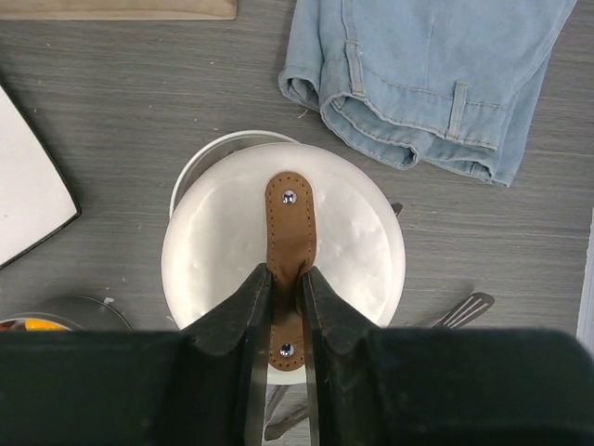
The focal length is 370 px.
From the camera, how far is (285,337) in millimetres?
146

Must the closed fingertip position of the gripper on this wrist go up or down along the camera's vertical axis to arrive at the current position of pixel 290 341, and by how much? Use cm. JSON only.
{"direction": "down", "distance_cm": 2.8}

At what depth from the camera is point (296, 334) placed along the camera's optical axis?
0.146 metres

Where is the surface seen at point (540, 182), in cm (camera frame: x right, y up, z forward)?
(26.8, 4.8, 39.0)

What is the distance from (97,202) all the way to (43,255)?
0.077 meters

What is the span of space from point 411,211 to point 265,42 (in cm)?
22.4

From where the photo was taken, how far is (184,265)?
149 mm

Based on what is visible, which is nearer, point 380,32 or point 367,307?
point 367,307

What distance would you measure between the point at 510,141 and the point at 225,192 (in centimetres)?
32.9

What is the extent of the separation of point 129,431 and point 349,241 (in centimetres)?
12.5

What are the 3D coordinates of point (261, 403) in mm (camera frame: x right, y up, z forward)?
(-9, -51, 104)

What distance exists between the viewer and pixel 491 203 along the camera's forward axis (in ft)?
1.270

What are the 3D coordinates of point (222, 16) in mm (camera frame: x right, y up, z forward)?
(-66, 200, 342)

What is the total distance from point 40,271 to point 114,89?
0.193 m

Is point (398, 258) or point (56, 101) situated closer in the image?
point (398, 258)

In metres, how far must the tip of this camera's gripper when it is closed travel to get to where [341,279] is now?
0.023

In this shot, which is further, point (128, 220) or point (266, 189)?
point (128, 220)

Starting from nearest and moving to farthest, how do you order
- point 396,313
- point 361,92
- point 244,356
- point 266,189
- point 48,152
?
point 244,356, point 266,189, point 361,92, point 48,152, point 396,313

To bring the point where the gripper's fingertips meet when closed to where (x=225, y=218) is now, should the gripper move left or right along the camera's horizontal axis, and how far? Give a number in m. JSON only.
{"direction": "left", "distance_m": 0.024}

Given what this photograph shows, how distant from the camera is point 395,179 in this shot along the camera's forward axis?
1.236 ft

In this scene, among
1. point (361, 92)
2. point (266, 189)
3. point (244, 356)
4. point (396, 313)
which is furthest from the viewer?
point (396, 313)

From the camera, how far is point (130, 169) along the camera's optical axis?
356mm

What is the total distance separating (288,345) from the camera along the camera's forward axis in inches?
5.76

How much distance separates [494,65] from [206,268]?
1.169 feet

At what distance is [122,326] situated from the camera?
359mm

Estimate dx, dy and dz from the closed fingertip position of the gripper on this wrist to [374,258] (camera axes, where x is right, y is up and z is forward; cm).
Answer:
(3.6, 0.5, 0.1)

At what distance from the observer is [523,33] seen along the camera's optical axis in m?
0.354
